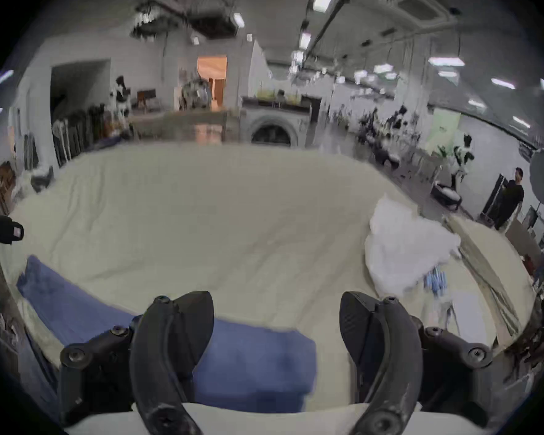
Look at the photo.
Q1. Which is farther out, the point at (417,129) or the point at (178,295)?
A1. Out of the point at (417,129) and the point at (178,295), the one further from the camera is the point at (417,129).

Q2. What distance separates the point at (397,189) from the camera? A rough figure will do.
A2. The point at (397,189) has a depth from the camera of 29 inches.

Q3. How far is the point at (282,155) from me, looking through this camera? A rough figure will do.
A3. The point at (282,155) appears at a camera distance of 32 inches.

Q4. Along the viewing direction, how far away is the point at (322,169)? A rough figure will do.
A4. The z-distance from the camera to the point at (322,169) is 29 inches.

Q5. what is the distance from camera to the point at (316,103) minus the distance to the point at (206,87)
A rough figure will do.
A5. The front-to-back separation from the point at (206,87) back to the point at (316,103) is 209 inches.

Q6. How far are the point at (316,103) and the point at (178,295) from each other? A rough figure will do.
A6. Measured point to point, the point at (316,103) and the point at (178,295) are 322 inches apart.

